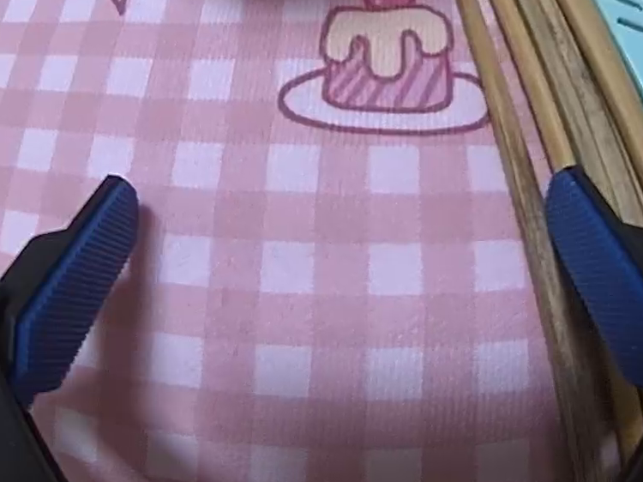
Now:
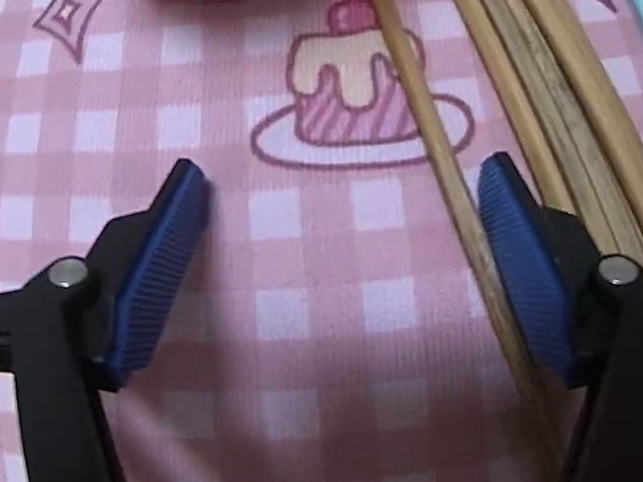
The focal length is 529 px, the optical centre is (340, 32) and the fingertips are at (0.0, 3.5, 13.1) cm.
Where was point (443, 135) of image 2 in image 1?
[464, 111]
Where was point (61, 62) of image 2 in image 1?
[104, 11]
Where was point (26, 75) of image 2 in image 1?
[68, 21]
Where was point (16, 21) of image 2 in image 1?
out of view
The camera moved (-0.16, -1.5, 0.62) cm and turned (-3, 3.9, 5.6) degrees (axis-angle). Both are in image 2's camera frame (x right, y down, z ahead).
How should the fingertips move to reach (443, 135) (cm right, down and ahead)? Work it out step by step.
Same point in image 1: (464, 111)
Lens distortion: small
Corrected for the turn = (464, 111) rotated by (3, -3.9, -5.6) degrees = (432, 72)
Shift in y = 72 - 135 = -63 px
Pixels from centre = 72 - 32 = 40 px
Depth = (focal length * move down - pixels from centre * move ahead) / shift = (529 * (-1.5) - 40 * 0.62) / (-63) = (-793.5 - 24.8) / (-63) = -818.3 / (-63) = 13.0 cm
Right of the camera = (x - centre x) * depth / focal length = (443 - 340) * 13.0 / 529 = 2.5 cm
Down from the camera = (y - centre y) * depth / focal length = (135 - 32) * 13.0 / 529 = 2.5 cm
Offset = (right, down, depth) - fingertips = (2.5, 2.5, 13.0) - (0.0, 3.5, 13.1) = (2.5, -1.0, -0.1) cm
Is that point where the fingertips would close? maybe
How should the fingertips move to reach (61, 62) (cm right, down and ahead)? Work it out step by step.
Same point in image 1: (104, 11)
Lens distortion: significant, but it mostly cancels in the depth
Corrected for the turn = (104, 11) rotated by (3, -3.9, -5.6) degrees = (56, 8)
Shift in y = 8 - 62 = -54 px
Pixels from centre = 8 - 32 = -24 px
Depth = (focal length * move down - pixels from centre * move ahead) / shift = (529 * (-1.5) - (-24) * 0.62) / (-54) = (-793.5 - (-14.88)) / (-54) = -778.62 / (-54) = 14.4 cm
Right of the camera ≈ -8.5 cm
Down from the camera ≈ 0.9 cm
Offset = (right, down, depth) - fingertips = (-8.5, 0.9, 14.4) - (0.0, 3.5, 13.1) = (-8.5, -2.6, 1.3) cm
Is that point where the fingertips would close? no
